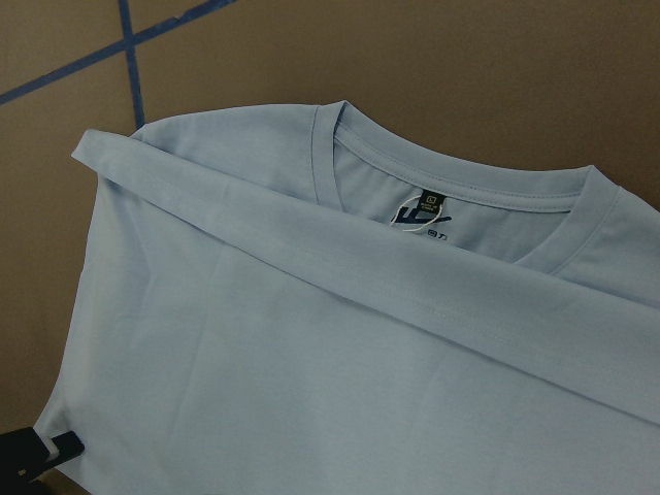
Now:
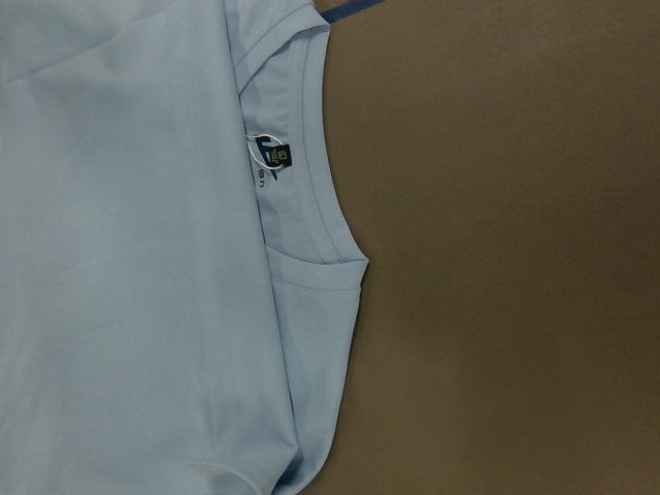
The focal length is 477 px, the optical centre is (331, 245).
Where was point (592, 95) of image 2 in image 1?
[548, 33]
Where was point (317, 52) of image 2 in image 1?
out of view
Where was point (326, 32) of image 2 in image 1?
out of view
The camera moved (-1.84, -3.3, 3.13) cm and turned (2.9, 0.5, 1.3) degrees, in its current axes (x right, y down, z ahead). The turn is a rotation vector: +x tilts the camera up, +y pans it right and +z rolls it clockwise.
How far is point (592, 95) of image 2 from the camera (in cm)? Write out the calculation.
In image 1: (548, 33)
Lens distortion: small
Without the rotation = (548, 33) rotated by (-2.9, -0.5, -1.3) degrees = (534, 57)
Shift in x = 534 - 592 = -58 px
Pixels from centre = 534 - 331 = 203 px
Depth = (focal length * move right - pixels from centre * move ahead) / shift = (477 * (-1.84) - 203 * 3.13) / (-58) = (-877.68 - 635.39) / (-58) = -1513.07 / (-58) = 26.1 cm
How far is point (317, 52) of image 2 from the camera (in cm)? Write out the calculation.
In image 1: out of view, so can't triangulate
Depth by eye ≈ 32.1 cm
